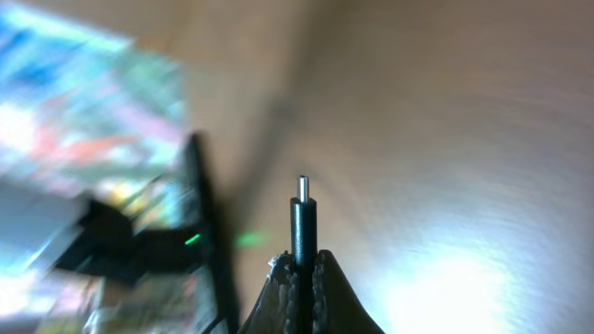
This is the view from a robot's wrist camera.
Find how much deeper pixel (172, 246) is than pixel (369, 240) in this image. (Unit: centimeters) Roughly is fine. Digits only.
16
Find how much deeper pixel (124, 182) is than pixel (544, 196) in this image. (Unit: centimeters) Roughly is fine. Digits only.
90
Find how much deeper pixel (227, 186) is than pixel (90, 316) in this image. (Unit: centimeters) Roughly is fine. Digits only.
11
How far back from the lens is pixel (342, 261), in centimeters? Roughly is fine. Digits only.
23
